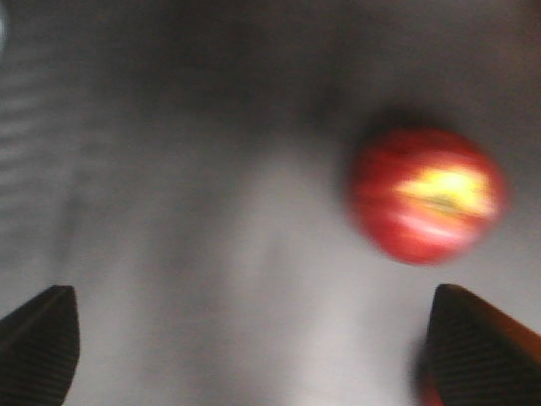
Compute the depth of the spot at pixel column 44, row 84 in camera coordinates. Measure in centimeters. Format: JSON
=> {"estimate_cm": 31.6}
Checking: how far is the spot at pixel column 361, row 105 from my camera right now? Measure in centimeters. Format: JSON
=> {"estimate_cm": 32.0}
How far is the spot at pixel column 509, row 164 from me, looking through this camera? Measure in centimeters. Format: JSON
=> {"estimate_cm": 32.2}
Is the spot at pixel column 378, row 191 further away from the camera than the spot at pixel column 293, row 51? Format: JSON
=> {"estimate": false}
Depth reading at the spot at pixel column 102, row 390? Measure in centimeters. Format: JSON
=> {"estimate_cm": 32.4}
Depth estimate for the spot at pixel column 16, row 5, please. Measure in centimeters. Format: JSON
=> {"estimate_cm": 31.4}
